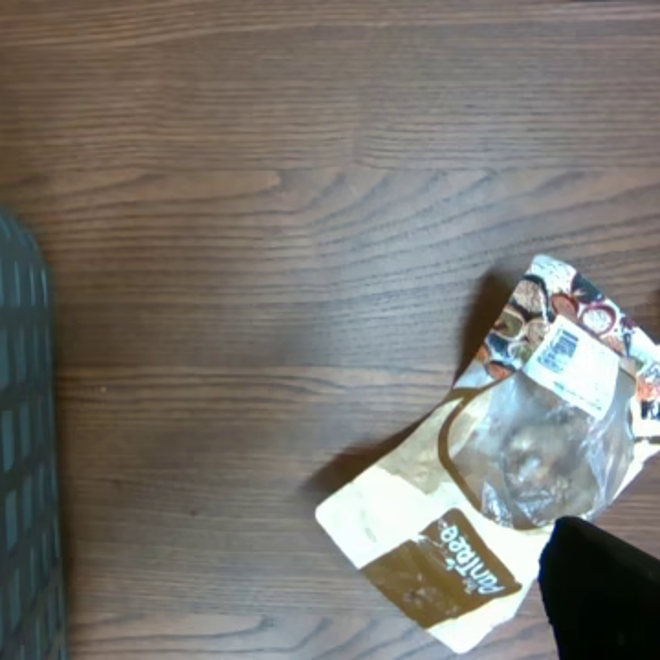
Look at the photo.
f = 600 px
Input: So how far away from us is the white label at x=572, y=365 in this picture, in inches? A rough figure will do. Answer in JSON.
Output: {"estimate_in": 13}
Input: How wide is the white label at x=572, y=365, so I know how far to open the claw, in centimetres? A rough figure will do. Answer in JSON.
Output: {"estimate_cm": 5}
